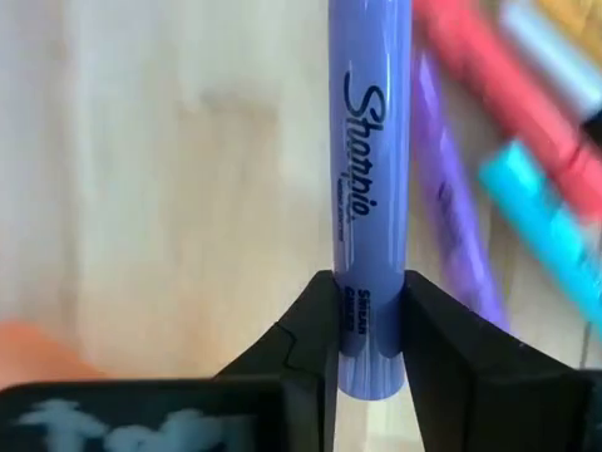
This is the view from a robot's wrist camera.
- the surface at (511,37) z-depth: 13.8 centimetres
- viewer distance to the purple marker at (369,188): 8.5 centimetres
- distance from the surface at (50,127) to the purple marker at (369,188): 15.9 centimetres
- further back: the surface at (501,34) or the surface at (21,246): the surface at (21,246)
